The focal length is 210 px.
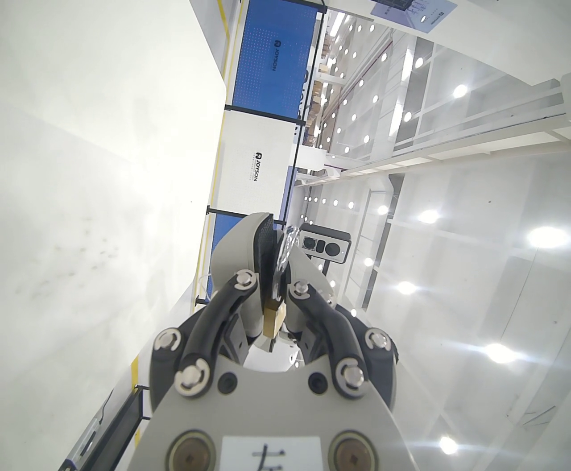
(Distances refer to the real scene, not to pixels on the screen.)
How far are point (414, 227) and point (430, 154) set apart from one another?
2504mm

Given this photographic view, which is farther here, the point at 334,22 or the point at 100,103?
the point at 334,22

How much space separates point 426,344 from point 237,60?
8860 mm

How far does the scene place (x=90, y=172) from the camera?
0.630ft

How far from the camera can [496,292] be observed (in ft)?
16.43

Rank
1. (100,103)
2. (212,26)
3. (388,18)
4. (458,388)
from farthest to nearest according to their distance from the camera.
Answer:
1. (458,388)
2. (388,18)
3. (212,26)
4. (100,103)

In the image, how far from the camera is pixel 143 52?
220 mm

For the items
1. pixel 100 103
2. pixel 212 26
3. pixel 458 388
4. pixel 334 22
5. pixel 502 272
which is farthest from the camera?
pixel 334 22

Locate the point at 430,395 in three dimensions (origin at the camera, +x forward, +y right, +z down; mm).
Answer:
(6315, 4858, 5078)

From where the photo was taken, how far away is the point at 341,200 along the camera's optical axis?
34.059 feet

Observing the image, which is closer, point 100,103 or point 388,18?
point 100,103

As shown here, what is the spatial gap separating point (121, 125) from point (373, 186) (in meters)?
9.91

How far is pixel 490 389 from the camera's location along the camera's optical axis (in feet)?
15.86

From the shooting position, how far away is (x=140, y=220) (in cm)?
30.0

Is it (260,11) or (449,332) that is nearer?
(260,11)

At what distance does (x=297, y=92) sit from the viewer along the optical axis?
277.0cm

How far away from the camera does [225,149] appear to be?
9.699 feet

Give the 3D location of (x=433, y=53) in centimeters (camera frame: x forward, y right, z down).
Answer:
(627.3, 502.8, -584.9)

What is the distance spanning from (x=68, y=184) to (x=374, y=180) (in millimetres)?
9966

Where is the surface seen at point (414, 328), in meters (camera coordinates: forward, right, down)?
(7.102, 4.691, 3.198)

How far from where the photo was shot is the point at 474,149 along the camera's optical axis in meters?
5.07

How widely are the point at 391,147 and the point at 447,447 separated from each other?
9659 millimetres

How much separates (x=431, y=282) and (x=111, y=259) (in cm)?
840.6
